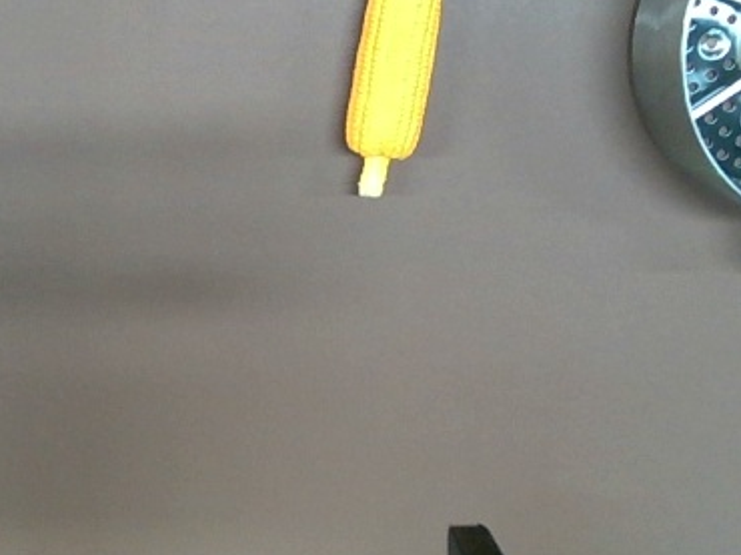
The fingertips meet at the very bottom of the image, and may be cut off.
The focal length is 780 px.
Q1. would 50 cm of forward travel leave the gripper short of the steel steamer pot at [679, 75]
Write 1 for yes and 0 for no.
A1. 0

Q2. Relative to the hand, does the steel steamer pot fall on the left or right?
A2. right

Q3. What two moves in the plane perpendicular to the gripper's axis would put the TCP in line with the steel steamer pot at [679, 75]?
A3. right: 24.8 cm, then up: 13.1 cm

